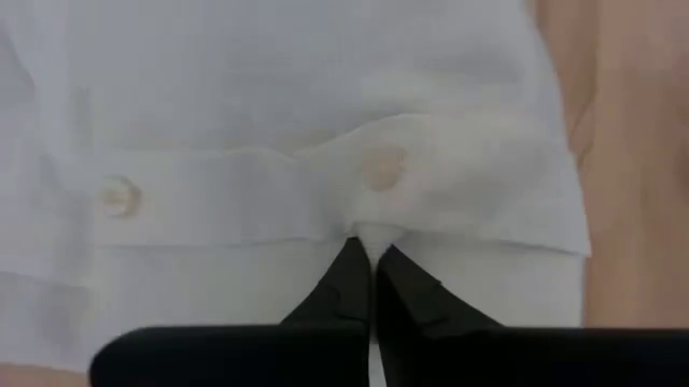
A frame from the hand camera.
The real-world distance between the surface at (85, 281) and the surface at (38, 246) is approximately 2.5 centimetres.
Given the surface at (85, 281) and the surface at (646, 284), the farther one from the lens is the surface at (646, 284).
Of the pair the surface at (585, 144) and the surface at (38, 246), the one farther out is the surface at (585, 144).
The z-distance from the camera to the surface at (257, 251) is 14.1 centimetres.
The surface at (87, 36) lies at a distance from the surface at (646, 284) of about 35.8 centimetres.
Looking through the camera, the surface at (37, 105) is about 14.5 centimetres away.
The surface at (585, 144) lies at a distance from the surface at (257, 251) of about 22.0 centimetres.
